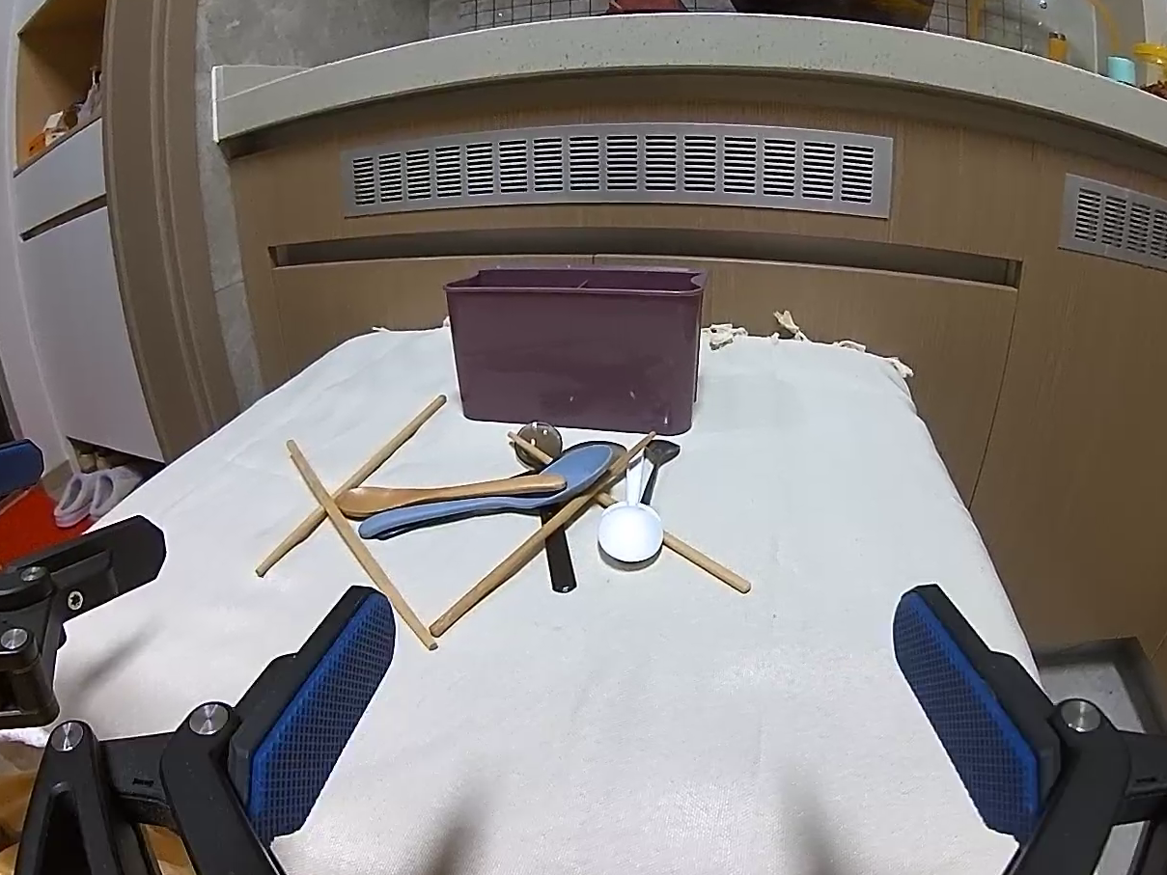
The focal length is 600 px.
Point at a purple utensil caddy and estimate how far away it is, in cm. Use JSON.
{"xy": [586, 348], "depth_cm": 40.8}
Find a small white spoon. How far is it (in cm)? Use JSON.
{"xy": [628, 527], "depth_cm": 30.8}
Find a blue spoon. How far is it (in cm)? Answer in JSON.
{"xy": [586, 461], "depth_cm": 35.1}
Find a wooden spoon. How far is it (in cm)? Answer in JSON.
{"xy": [360, 501], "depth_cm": 33.3}
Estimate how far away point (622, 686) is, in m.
0.228
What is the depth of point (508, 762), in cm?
19.0
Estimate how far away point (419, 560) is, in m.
0.296
